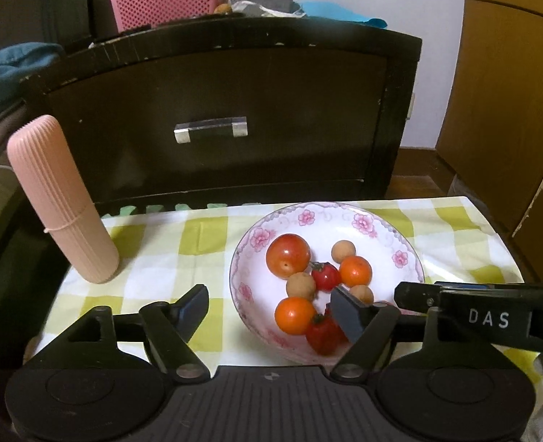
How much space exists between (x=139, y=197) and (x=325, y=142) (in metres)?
0.29

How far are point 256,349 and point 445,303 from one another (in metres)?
0.17

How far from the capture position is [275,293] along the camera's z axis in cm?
25.0

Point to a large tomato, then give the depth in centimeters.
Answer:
(288, 254), 24.2 centimeters

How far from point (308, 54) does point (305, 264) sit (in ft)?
0.78

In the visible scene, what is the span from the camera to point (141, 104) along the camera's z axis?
29.0 cm

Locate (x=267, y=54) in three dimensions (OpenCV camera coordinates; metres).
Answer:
(-0.004, -0.193, 0.272)

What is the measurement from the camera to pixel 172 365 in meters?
0.06

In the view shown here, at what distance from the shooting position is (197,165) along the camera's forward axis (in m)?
0.36

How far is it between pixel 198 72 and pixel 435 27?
76.7 centimetres

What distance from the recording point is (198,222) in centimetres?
33.0

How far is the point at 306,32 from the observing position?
254mm

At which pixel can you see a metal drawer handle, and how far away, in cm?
(211, 129), 31.3 cm

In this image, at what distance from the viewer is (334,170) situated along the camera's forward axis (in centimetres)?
39.8

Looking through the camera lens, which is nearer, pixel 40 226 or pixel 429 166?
pixel 40 226

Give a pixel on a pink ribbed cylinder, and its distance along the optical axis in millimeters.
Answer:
[62,201], 190 millimeters

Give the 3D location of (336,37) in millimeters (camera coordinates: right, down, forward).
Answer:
(76, -217, 260)

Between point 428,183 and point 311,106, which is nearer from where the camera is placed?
point 311,106

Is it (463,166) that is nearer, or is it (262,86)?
(262,86)

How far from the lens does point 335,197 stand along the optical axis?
42.8cm
